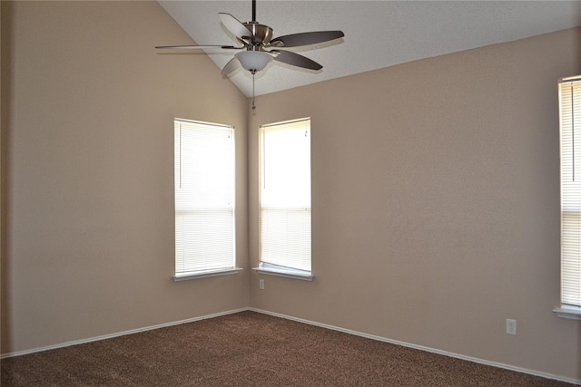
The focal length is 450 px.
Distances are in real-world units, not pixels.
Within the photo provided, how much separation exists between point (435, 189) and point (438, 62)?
1130mm

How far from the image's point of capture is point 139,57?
4.76 meters

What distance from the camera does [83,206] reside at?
4.36 meters

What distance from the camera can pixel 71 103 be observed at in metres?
4.30

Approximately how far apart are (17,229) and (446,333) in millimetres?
3857

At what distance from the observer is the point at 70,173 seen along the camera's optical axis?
4.28m

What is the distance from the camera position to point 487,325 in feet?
12.3

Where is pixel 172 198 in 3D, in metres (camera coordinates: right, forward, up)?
(-1.30, 4.99, -0.06)

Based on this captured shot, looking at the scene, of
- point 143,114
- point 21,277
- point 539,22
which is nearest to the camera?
point 539,22

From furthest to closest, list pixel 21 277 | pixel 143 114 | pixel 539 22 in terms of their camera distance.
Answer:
pixel 143 114 > pixel 21 277 > pixel 539 22

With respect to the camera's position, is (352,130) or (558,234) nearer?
(558,234)

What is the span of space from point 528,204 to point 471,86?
109 cm

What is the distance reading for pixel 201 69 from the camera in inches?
207

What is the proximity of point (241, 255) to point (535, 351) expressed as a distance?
3.34 m

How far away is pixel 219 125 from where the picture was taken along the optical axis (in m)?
5.43

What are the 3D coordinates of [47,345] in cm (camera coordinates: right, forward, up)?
(-220, 412, -138)

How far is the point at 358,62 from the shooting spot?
4.48 meters

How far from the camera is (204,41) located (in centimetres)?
515

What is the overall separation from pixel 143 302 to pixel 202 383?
64.1 inches

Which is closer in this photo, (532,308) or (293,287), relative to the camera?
(532,308)

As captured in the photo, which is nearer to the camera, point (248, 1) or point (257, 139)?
point (248, 1)

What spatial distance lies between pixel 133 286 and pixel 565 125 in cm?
416

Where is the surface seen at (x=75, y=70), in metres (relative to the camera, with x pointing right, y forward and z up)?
(-2.05, 4.34, 1.18)
